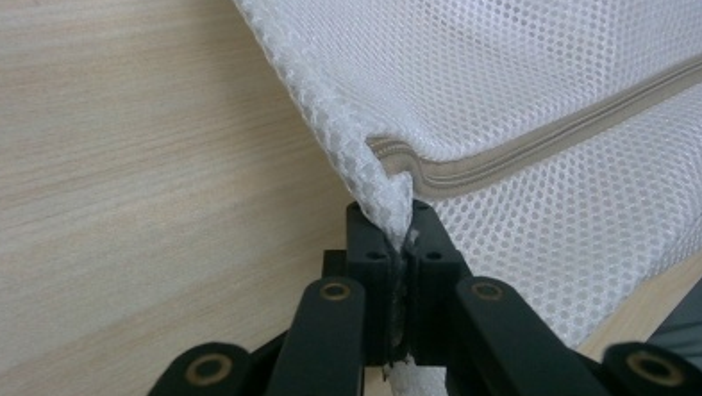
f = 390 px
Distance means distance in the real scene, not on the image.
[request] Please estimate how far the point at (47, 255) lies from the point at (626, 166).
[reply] Approx. 21.5 centimetres.
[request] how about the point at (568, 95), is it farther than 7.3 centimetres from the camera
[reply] Yes.
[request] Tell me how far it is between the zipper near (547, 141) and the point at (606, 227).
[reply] Approx. 4.2 centimetres.
